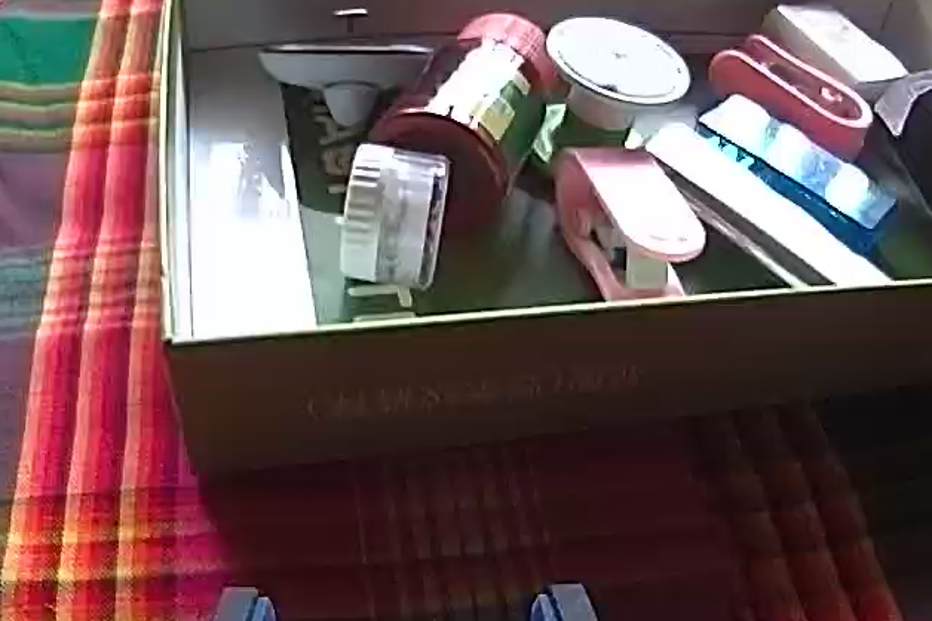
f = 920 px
Say someone nudges the pink clip straight toward the middle of the picture. Would it slide left or right? left
If you stood in front of the camera facing into its lens, which hand would be on the side of the pink clip: right or left? left
To get the green cardboard box at (637, 385) out of the picture by the longest sideways route, do I slide it left or right? left
